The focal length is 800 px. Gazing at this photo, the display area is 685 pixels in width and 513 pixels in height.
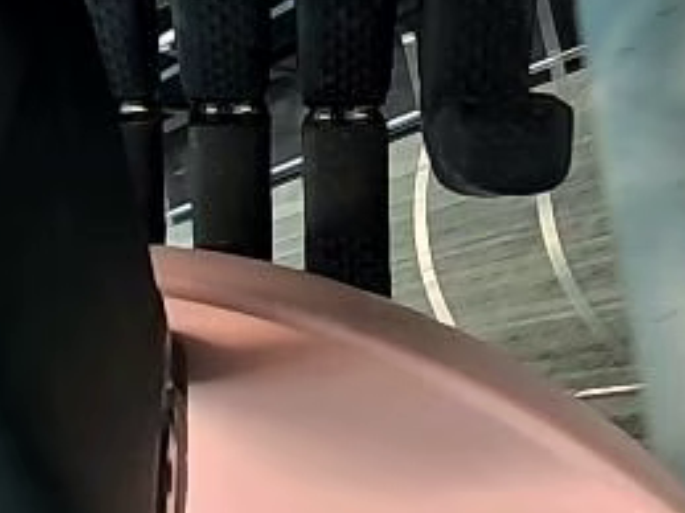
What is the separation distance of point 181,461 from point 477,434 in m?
0.045

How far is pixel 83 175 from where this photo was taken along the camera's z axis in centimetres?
5.9

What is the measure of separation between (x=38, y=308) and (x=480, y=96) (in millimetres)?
91

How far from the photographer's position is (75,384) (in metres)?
0.061

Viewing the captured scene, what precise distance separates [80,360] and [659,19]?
0.128 metres

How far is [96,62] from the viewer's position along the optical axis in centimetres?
6.0

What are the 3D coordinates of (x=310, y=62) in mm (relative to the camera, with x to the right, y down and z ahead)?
(-6, -34, 138)

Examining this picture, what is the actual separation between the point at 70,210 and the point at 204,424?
9.4cm

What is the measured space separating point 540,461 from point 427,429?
1.7 centimetres

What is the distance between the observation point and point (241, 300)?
3.89 inches

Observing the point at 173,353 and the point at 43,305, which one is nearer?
the point at 43,305

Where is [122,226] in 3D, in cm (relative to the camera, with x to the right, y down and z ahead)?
(-1.9, -0.3, 6.8)

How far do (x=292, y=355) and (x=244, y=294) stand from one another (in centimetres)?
2.5

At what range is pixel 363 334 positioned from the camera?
0.322 feet

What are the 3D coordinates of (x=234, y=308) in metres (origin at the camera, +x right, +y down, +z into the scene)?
(-0.014, 0.006, 0.100)

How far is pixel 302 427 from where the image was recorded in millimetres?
136

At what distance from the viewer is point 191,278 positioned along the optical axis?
100 mm

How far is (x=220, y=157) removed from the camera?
137 mm

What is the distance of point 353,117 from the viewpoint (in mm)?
140
